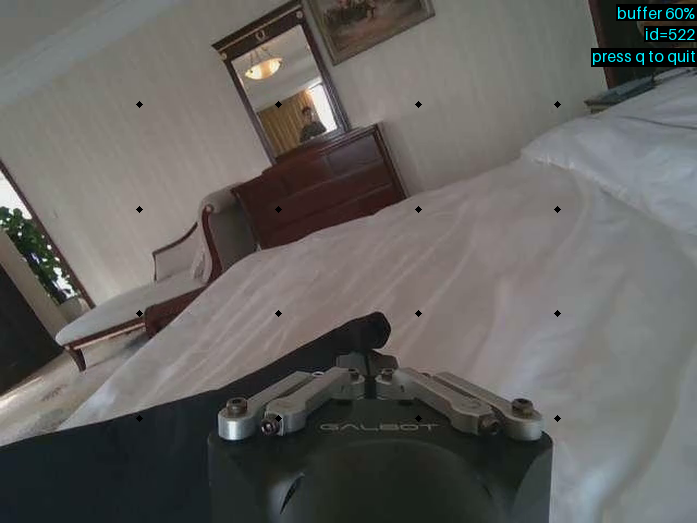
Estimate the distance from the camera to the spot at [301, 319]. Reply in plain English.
Approximately 0.83 metres.
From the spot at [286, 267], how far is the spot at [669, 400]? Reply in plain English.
It comes to 1.01 metres.
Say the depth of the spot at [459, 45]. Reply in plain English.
That's 3.05 metres.
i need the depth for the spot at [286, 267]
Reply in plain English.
Its depth is about 1.25 metres.
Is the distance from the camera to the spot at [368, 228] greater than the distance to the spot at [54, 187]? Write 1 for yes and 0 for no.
0
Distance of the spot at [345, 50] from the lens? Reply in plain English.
That's 3.15 metres.
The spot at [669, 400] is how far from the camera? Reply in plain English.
Depth: 0.34 metres.
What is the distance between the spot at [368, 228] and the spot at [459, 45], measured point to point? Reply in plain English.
2.44 metres or so.
